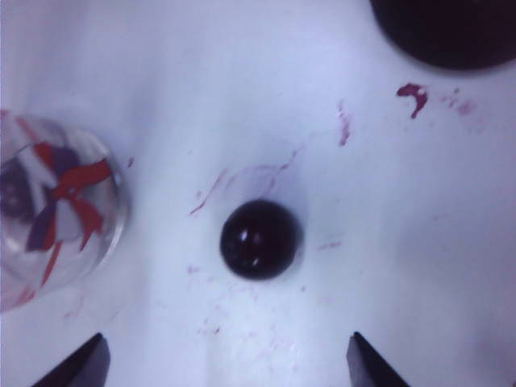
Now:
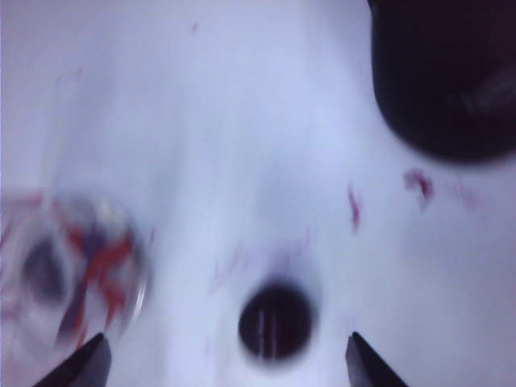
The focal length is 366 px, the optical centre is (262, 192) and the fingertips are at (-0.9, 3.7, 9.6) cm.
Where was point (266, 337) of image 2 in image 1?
[250, 253]
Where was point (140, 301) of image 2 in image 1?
[119, 233]
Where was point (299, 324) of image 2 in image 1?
[284, 240]
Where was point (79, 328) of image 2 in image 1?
[49, 250]
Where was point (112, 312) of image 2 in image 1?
[87, 237]
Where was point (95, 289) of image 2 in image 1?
[67, 211]
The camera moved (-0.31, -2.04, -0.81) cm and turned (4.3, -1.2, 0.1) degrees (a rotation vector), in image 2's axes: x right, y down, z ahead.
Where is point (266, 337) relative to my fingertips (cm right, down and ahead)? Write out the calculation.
Same point in image 1: (250, 253)
Lens distortion: small
Corrected for the turn = (250, 253) rotated by (-4.3, 1.2, -0.1) degrees = (258, 282)
Shift in y = 282 - 337 = -55 px
Pixels from centre = 282 - 192 = 90 px
Depth = (focal length · move down - pixels from centre · move ahead) / shift = (366 · (-2.04) - 90 · (-0.81)) / (-55) = (-746.64 - (-72.9)) / (-55) = -673.74 / (-55) = 12.2 cm
Right of the camera = (x - centre x) · depth / focal length = (266 - 262) · 12.2 / 366 = 0.1 cm
Down from the camera = (y - centre y) · depth / focal length = (337 - 192) · 12.2 / 366 = 4.8 cm
From the fingertips = (right, down, depth) - fingertips = (0.1, 4.8, 12.2) - (-0.9, 3.7, 9.6) = (1.0, 1.1, 2.6) cm
Would closing now pinch that exact spot? no
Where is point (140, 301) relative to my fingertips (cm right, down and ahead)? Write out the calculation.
Same point in image 1: (119, 233)
Lens distortion: small
Corrected for the turn = (119, 233) rotated by (-4.3, 1.2, -0.1) degrees = (126, 261)
Shift in y = 261 - 301 = -40 px
Pixels from centre = 261 - 192 = 69 px
Depth = (focal length · move down - pixels from centre · move ahead) / shift = (366 · (-2.04) - 69 · (-0.81)) / (-40) = (-746.64 - (-55.89)) / (-40) = -690.75 / (-40) = 17.3 cm
Right of the camera = (x - centre x) · depth / focal length = (140 - 262) · 17.3 / 366 = -5.8 cm
Down from the camera = (y - centre y) · depth / focal length = (301 - 192) · 17.3 / 366 = 5.2 cm
From the fingertips = (right, down, depth) - fingertips = (-5.8, 5.2, 17.3) - (-0.9, 3.7, 9.6) = (-4.9, 1.5, 7.7) cm
Would closing now pinch that exact spot? no
